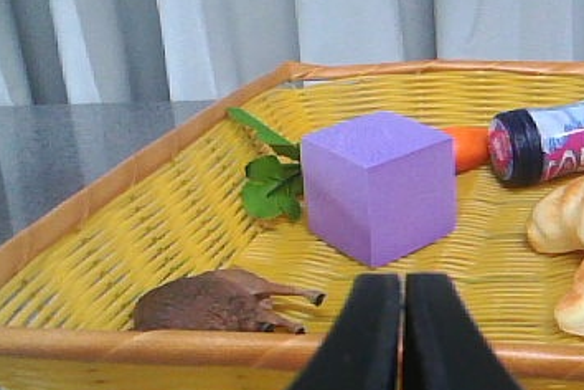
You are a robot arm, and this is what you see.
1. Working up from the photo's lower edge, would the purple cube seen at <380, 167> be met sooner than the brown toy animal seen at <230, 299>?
No
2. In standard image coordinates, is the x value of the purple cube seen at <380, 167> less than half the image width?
No
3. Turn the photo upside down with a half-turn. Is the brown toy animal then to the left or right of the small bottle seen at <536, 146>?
Right
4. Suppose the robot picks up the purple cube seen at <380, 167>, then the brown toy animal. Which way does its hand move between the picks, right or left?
Left
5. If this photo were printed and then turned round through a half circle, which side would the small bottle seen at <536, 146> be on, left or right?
Left
